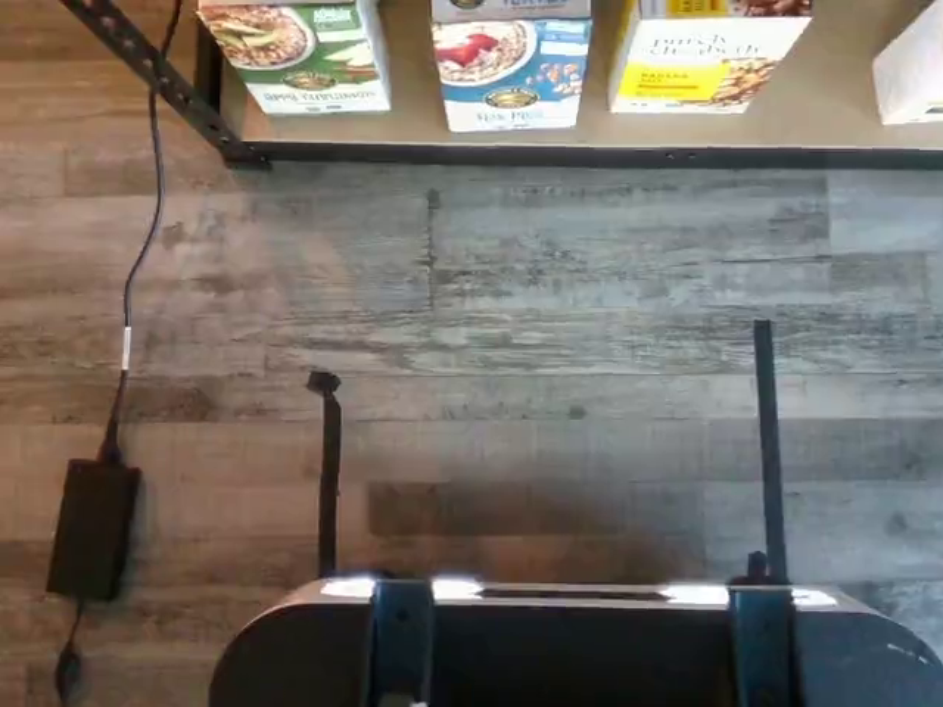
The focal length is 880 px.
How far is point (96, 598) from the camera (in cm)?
92.4
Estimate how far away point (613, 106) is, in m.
0.864
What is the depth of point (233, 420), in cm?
95.1
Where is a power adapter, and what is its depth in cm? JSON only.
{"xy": [99, 497], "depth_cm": 93.3}
